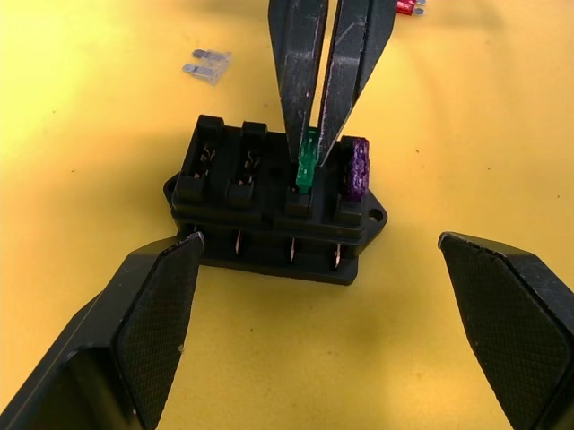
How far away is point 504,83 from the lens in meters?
0.178

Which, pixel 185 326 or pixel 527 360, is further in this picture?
pixel 185 326

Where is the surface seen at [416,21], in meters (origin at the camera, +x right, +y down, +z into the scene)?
(0.073, -0.107, 0.194)

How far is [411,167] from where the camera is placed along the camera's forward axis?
0.151m

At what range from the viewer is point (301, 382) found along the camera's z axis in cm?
11.3

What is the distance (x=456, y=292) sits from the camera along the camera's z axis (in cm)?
9.4

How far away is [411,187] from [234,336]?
9.2cm

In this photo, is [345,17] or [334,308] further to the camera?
[334,308]

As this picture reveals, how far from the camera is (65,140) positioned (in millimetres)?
149

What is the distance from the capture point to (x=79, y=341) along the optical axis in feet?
0.183

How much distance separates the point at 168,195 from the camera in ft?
0.438

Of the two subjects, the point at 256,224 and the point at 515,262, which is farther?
the point at 256,224

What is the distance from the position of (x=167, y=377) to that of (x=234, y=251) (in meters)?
0.053

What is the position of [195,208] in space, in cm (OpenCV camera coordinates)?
(-2.8, -0.2, 11.2)

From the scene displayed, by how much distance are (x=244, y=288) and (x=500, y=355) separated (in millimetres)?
79

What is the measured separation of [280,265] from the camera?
0.399 feet

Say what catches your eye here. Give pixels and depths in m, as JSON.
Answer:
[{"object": "pale fuse", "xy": [208, 66], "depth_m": 0.170}, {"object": "purple fuse", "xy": [356, 168], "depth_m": 0.108}, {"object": "green fuse", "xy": [307, 167], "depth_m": 0.109}]

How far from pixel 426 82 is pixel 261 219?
120 millimetres
